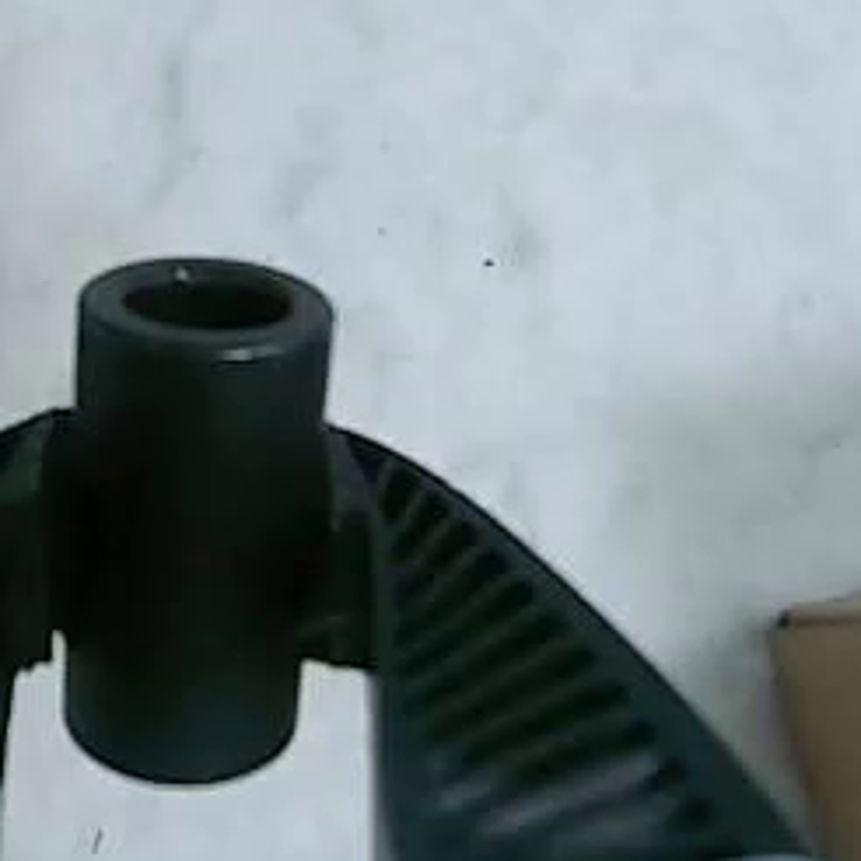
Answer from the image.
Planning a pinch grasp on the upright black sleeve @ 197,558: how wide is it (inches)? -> 0.9 inches
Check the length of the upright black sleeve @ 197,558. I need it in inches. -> 1.7 inches
